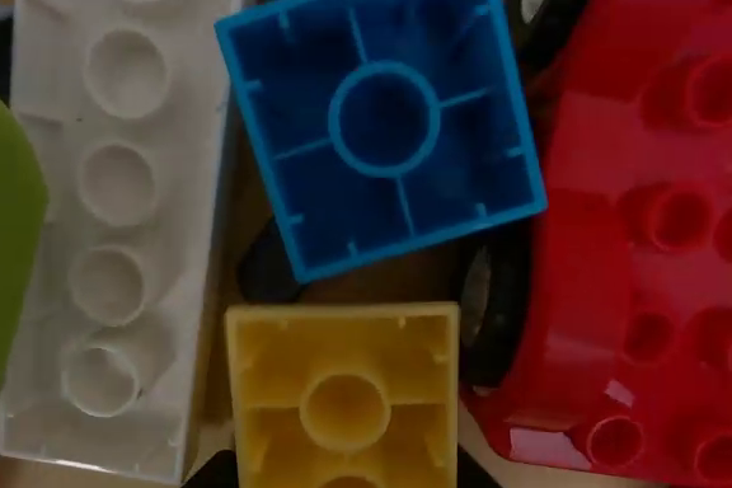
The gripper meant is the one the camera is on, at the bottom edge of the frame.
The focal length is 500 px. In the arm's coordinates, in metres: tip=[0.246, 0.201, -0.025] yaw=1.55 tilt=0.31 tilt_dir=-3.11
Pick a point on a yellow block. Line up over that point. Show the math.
Yellow block: pixel (347, 436)
Where the gripper would land: (338, 474)
Offset right in the picture ≈ 0.002 m
Offset up in the picture ≈ 0.018 m
Picture right, in the arm's axes = (cos(yaw), sin(yaw)) = (cos(1.55), sin(1.55)) = (0.021, 1.000)
Picture up, in the arm's axes = (-sin(yaw), cos(yaw)) = (-1.000, 0.021)
Move = offset right × picture right + offset up × picture up = 0.002 × (0.021, 1.000) + 0.018 × (-1.000, 0.021) = (-0.018, 0.002) m
New position = tip + move = (0.246, 0.201) + (-0.018, 0.002) = (0.228, 0.203) m
Length of the move = √((-0.018)² + 0.002²) = 0.018 m
Lined up before the move (within 0.02 m)? 0.018 < 0.02, so yes
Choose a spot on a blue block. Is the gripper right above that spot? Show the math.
Blue block: pixel (383, 118)
Where the gripper would land: (338, 474)
Offset right in the picture ≈ 0.007 m
Offset up in the picture ≈ 0.061 m
Picture right, in the arm's axes = (cos(yaw), sin(yaw)) = (cos(1.55), sin(1.55)) = (0.021, 1.000)
Picture up, in the arm's axes = (-sin(yaw), cos(yaw)) = (-1.000, 0.021)
Move = offset right × picture right + offset up × picture up = 0.007 × (0.021, 1.000) + 0.061 × (-1.000, 0.021) = (-0.061, 0.008) m
New position = tip + move = (0.246, 0.201) + (-0.061, 0.008) = (0.185, 0.209) m
Length of the move = √((-0.061)² + 0.008²) = 0.062 m
Lined up (within 0.02 m)? 0.062 ≥ 0.02, so no
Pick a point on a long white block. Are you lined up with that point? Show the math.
Long white block: pixel (116, 252)
Where the gripper would land: (338, 474)
Offset right in the picture ≈ -0.035 m
Offset up in the picture ≈ 0.043 m
Picture right, in the arm's axes = (cos(yaw), sin(yaw)) = (cos(1.55), sin(1.55)) = (0.021, 1.000)
Picture up, in the arm's axes = (-sin(yaw), cos(yaw)) = (-1.000, 0.021)
Move = offset right × picture right + offset up × picture up = -0.035 × (0.021, 1.000) + 0.043 × (-1.000, 0.021) = (-0.044, -0.034) m
New position = tip + move = (0.246, 0.201) + (-0.044, -0.034) = (0.202, 0.167) m
Length of the move = √((-0.044)² + (-0.034)²) = 0.056 m
Lined up (within 0.02 m)? 0.056 ≥ 0.02, so no
